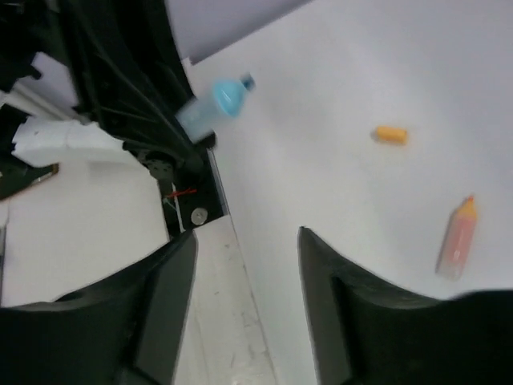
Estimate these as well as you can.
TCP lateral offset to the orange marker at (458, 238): 9.4 inches to the right.
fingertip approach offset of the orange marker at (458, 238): 4.4 inches.
